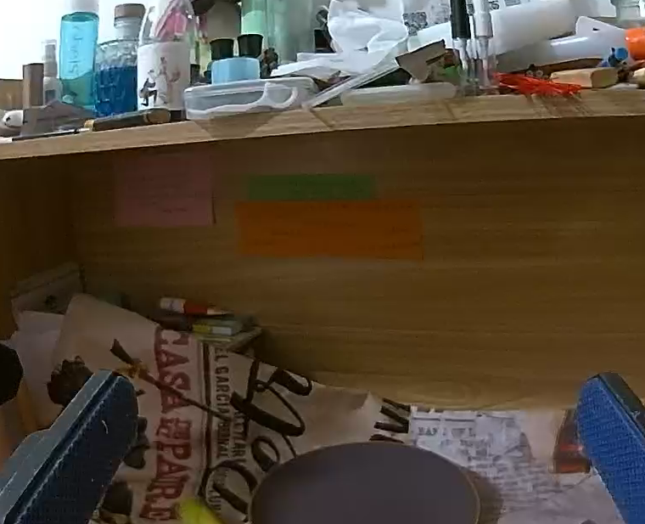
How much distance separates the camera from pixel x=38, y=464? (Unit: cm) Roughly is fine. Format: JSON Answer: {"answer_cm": 7}
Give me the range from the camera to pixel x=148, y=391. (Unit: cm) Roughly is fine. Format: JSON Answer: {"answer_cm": 52}
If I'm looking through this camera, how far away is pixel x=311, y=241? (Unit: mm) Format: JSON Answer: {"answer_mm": 563}
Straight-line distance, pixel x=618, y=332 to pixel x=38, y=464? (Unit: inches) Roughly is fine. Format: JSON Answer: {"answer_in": 21}
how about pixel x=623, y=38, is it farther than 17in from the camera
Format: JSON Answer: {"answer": false}
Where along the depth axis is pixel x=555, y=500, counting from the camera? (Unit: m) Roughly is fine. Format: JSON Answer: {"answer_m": 0.41}
